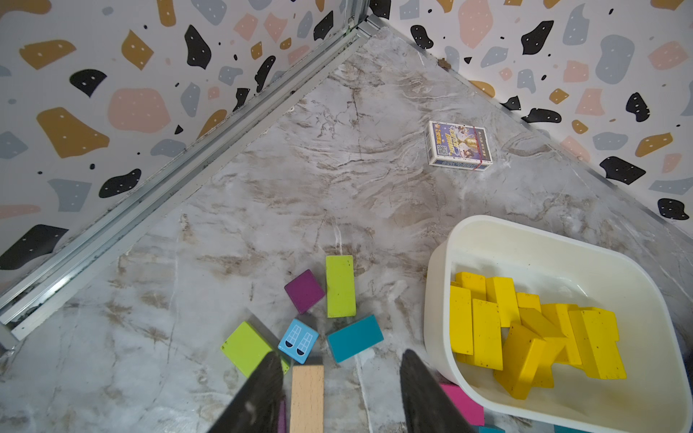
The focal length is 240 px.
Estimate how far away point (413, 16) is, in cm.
41.4
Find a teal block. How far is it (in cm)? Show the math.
Location: (362, 334)
Edge pixels: (331, 350), (378, 326)
Size in the image = √((378 - 331)² + (350 - 326)²) = 53 px
Actual size ≈ 4.8 cm
Distance = focal length · actual size / size in the image = 240 · 4.8 / 53 = 21.7 cm
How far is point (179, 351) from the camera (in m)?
0.223
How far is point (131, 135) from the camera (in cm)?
26.6
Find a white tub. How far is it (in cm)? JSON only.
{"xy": [559, 268], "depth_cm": 29.4}
